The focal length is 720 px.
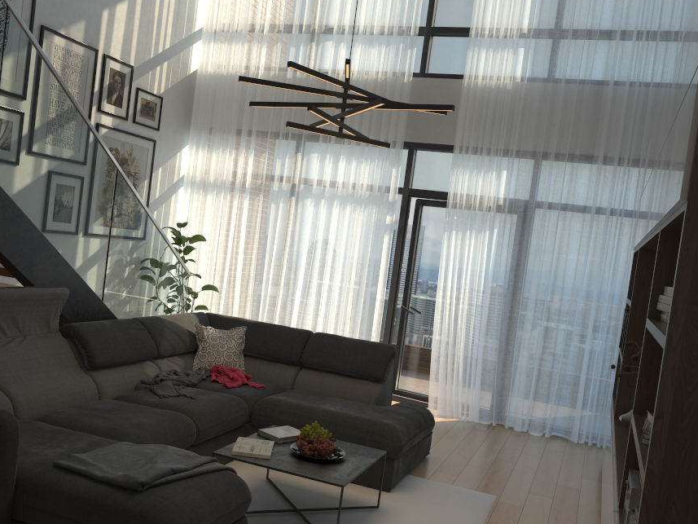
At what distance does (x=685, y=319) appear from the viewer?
1984 millimetres

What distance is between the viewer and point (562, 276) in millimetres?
6247

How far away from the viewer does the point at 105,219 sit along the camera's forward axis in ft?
15.7

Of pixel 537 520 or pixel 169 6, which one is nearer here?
pixel 537 520

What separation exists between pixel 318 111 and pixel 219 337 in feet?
8.01

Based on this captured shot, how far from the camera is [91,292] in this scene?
4.68 meters

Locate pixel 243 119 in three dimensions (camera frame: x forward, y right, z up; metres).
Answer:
(7.45, -1.09, 1.47)

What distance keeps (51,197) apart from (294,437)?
2035 mm

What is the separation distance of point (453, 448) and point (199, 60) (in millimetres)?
4651

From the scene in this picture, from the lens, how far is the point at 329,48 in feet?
23.6

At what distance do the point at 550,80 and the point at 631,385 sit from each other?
2822 mm

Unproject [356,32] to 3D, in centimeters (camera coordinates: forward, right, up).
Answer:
(698, 7, 220)

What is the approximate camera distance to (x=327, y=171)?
22.9 ft

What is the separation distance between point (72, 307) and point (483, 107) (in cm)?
393

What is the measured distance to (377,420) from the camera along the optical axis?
4375 mm

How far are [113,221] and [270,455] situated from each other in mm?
2146

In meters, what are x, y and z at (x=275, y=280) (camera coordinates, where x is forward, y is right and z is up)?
(7.19, -0.73, -0.19)

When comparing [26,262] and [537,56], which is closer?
[26,262]

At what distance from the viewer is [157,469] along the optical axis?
9.27ft

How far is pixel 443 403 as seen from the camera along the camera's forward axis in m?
6.22

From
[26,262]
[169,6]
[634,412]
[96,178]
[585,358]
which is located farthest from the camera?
[169,6]

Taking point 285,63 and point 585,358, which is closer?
point 585,358

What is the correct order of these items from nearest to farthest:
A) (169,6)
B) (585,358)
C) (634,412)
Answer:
(634,412), (585,358), (169,6)
